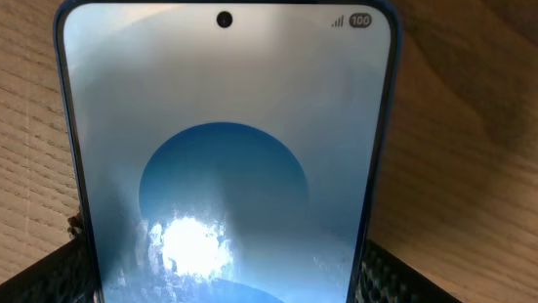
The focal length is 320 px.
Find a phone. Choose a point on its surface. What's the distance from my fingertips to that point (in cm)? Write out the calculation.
Where the fingertips would meet: pixel (224, 256), depth ≈ 9.5 cm
Phone: pixel (227, 85), depth ≈ 7.0 cm
Ahead = object depth - fingertip depth = 7.0 - 9.5 = -2.5 cm
Right of the fingertips ≈ 0.1 cm
Down from the fingertips ≈ -4.7 cm
Distance = sqrt(ahead^2 + right^2 + down^2) = sqrt((-2.5)^2 + 0.1^2 + (-4.7)^2) = 5.3 cm
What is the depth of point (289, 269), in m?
0.086
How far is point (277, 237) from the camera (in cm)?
8.3
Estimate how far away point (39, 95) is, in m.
0.082
